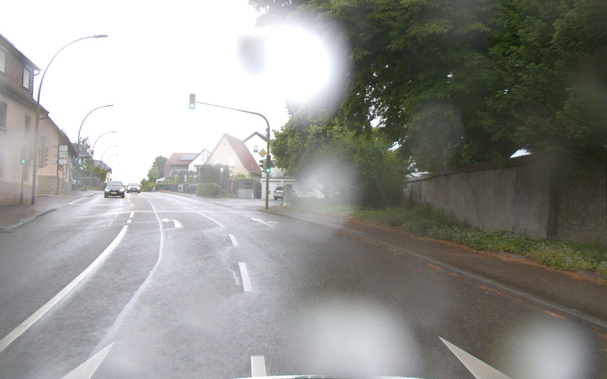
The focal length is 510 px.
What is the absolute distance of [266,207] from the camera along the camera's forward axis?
3065 centimetres

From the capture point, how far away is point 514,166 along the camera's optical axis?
14.2m

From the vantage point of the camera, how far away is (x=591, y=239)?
10.4 metres

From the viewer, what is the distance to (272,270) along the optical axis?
9.30m

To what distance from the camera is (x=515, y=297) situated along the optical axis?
706 centimetres

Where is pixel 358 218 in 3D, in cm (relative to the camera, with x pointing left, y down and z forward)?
(-215, 131, 2176)

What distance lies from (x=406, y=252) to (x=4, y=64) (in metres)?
25.6

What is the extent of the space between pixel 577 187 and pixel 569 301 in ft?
19.4

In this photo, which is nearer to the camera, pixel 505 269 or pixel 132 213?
pixel 505 269

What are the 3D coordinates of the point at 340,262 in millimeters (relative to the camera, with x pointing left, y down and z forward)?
(-640, 1441, 10174)

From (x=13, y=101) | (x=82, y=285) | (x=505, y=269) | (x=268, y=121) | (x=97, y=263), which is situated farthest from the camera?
(x=268, y=121)

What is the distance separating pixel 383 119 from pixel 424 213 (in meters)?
6.81

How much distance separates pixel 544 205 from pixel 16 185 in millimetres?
27838

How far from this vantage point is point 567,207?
11832 mm

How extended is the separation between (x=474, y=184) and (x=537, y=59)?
7820mm

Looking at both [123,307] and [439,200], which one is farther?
[439,200]

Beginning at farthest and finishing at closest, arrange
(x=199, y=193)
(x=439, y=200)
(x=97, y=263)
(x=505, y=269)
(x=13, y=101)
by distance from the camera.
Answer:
(x=199, y=193), (x=13, y=101), (x=439, y=200), (x=97, y=263), (x=505, y=269)

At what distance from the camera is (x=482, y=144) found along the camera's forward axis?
18970mm

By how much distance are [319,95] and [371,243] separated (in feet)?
27.5

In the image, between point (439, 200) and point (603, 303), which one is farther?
point (439, 200)

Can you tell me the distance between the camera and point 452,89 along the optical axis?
457 inches

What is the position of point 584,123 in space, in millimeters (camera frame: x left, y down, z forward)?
(-4924, -1079, 9114)

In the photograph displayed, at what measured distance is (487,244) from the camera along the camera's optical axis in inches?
486
